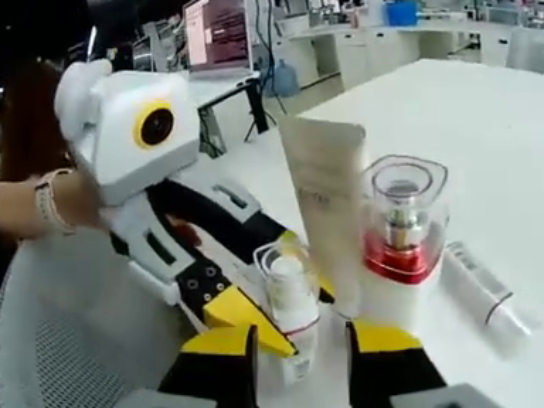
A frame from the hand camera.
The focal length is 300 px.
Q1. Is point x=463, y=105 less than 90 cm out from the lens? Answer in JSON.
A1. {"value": true}

